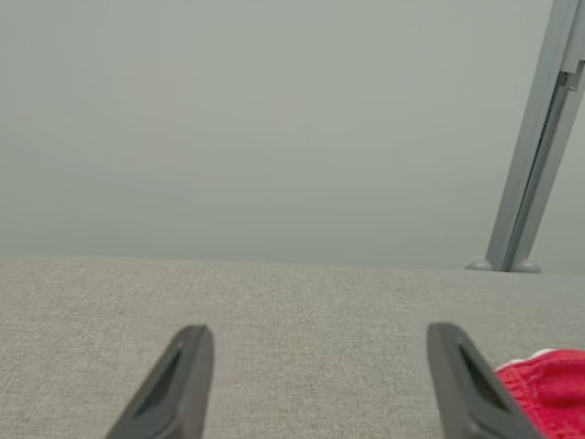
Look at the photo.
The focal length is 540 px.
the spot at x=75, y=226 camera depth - 74 centimeters.
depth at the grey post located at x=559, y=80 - 68 centimeters.
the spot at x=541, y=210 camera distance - 73 centimeters.
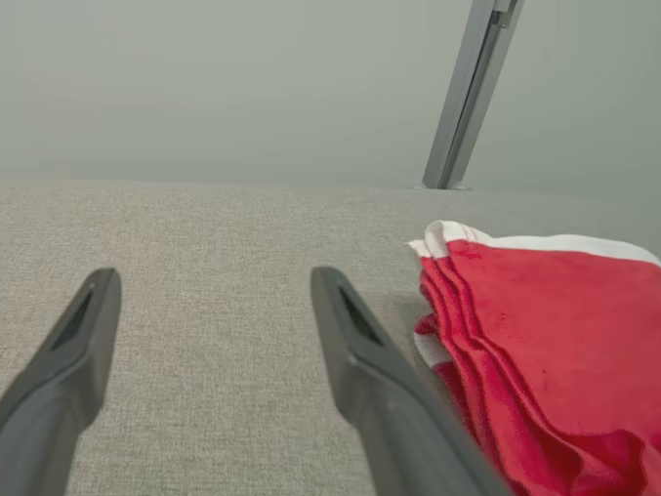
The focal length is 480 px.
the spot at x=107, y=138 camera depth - 68 centimeters.
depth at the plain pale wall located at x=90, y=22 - 60 centimeters.
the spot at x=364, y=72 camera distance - 71 centimeters.
